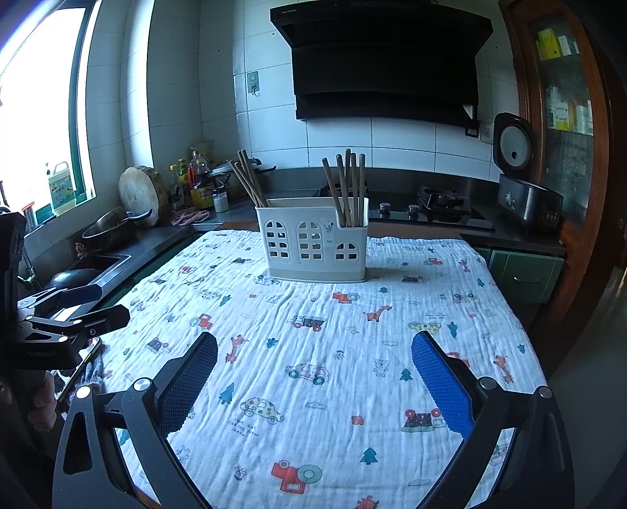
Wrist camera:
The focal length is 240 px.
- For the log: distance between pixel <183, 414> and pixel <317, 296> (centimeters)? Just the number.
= 34.7
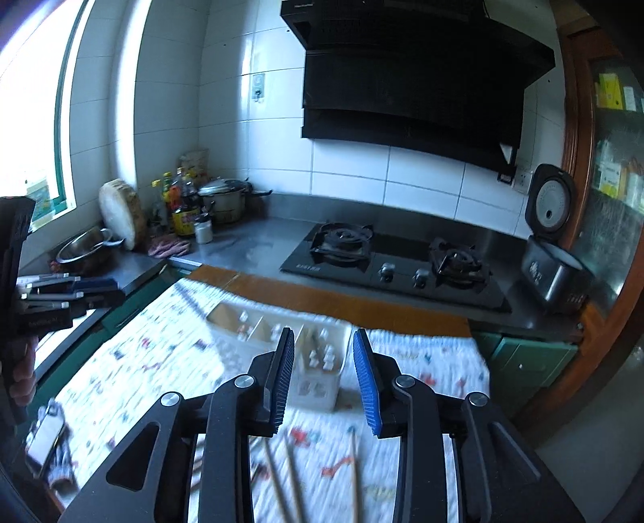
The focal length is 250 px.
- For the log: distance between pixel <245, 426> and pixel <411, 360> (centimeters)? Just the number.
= 44.5
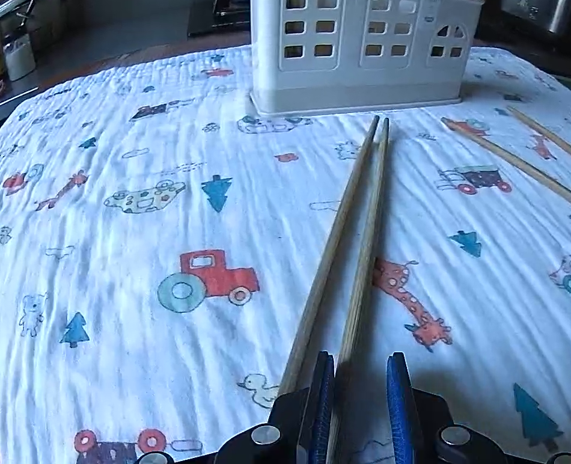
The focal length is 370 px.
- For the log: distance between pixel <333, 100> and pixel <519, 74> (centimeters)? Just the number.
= 35.0
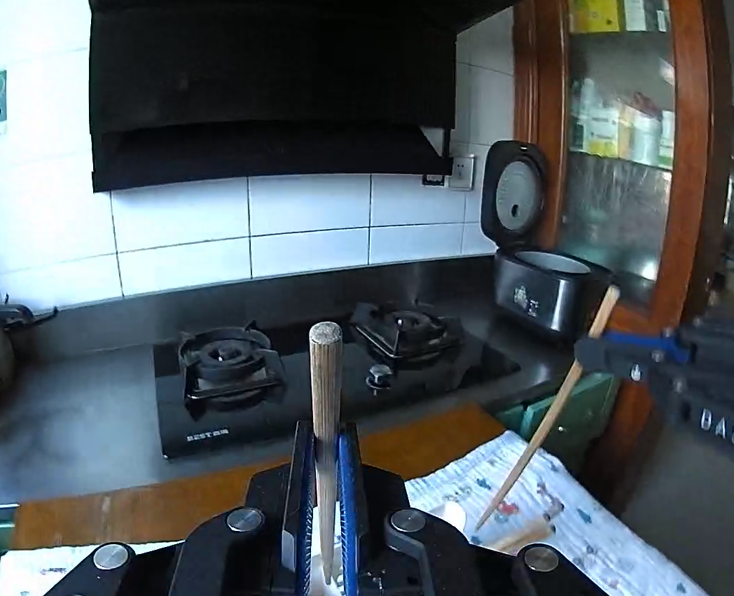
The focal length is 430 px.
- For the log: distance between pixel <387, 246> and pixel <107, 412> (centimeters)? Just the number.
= 84.0
